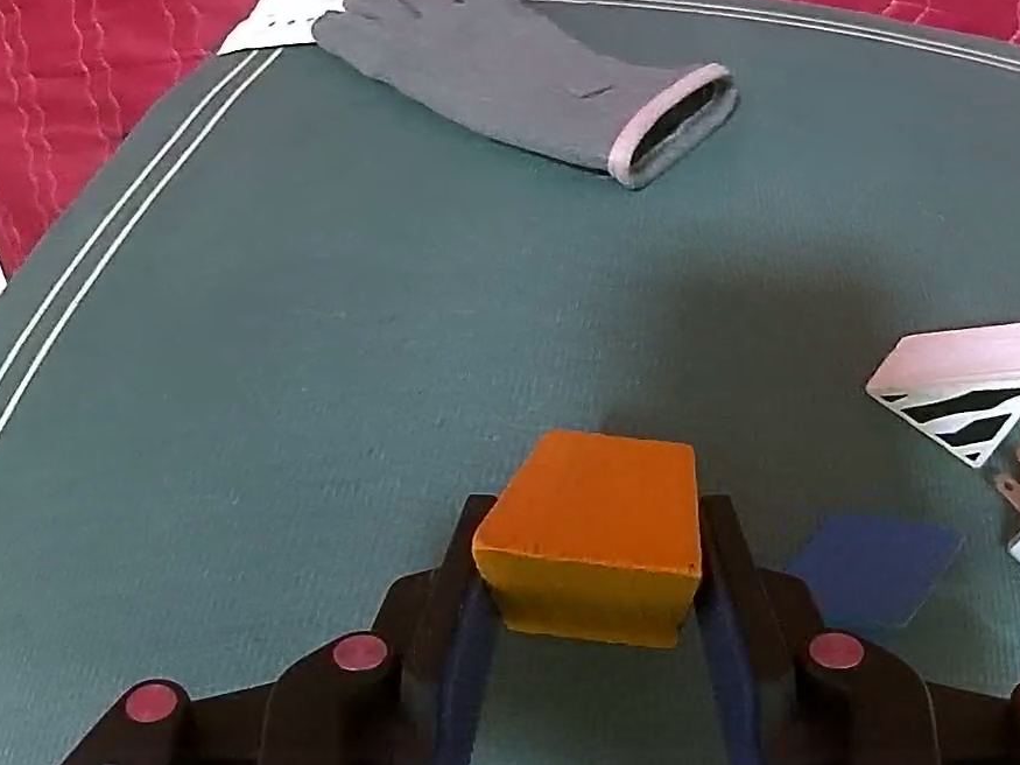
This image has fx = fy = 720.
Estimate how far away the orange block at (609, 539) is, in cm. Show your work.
True span ~ 3.1 cm
Edge pixels: (478, 525), (703, 550)
Span in pixels = sqrt((703 - 478)**2 + (550 - 525)**2) = 226 px
Distance = focal length * true span / span in pixels = 720 * 3.1 / 226 = 9.9 cm
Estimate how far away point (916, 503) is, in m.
0.172
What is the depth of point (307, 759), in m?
0.060
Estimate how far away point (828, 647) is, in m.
0.078
